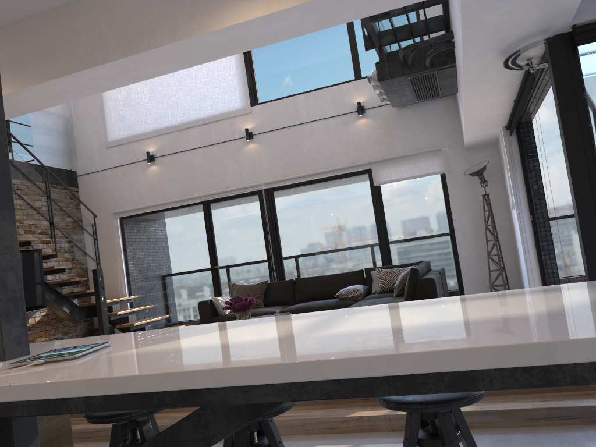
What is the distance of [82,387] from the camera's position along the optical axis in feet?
3.36

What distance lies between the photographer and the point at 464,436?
5.41 feet

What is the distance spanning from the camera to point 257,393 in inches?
36.2

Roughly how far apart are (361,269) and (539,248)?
7.04 feet

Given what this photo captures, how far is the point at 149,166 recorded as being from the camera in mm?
8253

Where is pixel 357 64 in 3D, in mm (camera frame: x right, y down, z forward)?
(833, -2357, 7278)

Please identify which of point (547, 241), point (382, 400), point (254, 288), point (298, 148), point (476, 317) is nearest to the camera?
point (476, 317)

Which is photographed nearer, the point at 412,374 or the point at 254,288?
the point at 412,374

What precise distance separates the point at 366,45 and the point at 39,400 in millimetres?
4566

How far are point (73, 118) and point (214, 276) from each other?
3.72 m

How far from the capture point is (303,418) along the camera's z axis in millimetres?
3273

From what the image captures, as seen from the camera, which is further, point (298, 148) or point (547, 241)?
point (298, 148)

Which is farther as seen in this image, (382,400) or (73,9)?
(73,9)

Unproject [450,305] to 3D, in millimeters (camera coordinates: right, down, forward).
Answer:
(403, 196, 1361)

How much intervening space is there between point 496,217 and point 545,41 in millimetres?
3796

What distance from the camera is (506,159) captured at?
5.76 meters

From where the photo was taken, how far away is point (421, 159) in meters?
6.93

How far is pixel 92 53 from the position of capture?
3121mm

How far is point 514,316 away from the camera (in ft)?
3.38

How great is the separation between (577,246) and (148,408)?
764 centimetres

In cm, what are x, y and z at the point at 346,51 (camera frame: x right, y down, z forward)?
(68, -256, 735)

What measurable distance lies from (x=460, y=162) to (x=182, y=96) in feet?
14.2

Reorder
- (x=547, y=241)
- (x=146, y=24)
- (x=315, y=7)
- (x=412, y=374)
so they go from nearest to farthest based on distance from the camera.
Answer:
(x=412, y=374)
(x=315, y=7)
(x=146, y=24)
(x=547, y=241)
